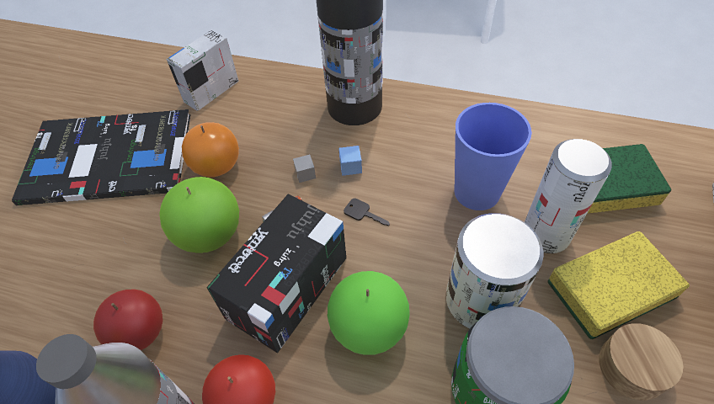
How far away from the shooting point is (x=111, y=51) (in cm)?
81.2

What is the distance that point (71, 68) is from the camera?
791mm

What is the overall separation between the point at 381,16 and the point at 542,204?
0.277m

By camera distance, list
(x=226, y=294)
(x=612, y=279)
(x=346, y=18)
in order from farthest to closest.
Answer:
(x=346, y=18)
(x=612, y=279)
(x=226, y=294)

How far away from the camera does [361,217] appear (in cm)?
60.6

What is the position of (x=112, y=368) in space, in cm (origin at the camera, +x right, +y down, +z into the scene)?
(-16.1, 11.0, 34.2)

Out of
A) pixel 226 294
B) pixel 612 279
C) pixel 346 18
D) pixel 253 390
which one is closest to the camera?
pixel 253 390

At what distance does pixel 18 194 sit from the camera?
634 mm

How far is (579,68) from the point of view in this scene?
5.927ft

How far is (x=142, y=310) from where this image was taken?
1.620 ft

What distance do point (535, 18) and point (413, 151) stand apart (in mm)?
1585

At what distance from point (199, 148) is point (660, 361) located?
1.708 ft

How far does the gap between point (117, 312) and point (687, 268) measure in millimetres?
583

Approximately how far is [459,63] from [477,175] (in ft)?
4.571

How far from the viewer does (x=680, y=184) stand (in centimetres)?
62.3

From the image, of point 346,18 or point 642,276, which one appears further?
point 346,18

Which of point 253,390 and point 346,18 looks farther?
point 346,18

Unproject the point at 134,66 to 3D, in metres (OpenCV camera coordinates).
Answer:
(-0.338, -0.205, 0.788)

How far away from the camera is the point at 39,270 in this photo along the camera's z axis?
1.909 feet

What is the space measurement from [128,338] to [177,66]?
35.4cm

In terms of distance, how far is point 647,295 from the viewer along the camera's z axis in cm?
50.9

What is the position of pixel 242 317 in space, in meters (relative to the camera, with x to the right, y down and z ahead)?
(-0.107, 0.109, 0.487)
